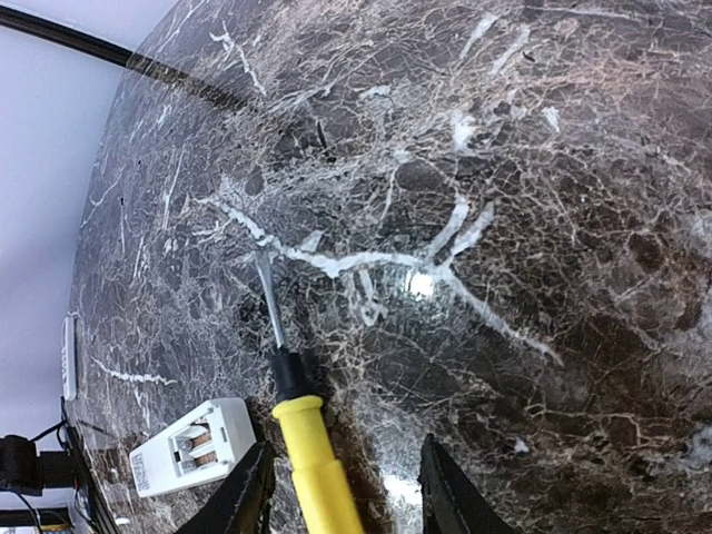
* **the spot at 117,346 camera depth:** 32 cm.
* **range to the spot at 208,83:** 27 cm.
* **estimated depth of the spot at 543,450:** 9 cm.
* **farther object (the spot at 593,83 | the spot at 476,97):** The spot at 476,97.
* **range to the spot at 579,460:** 8 cm.
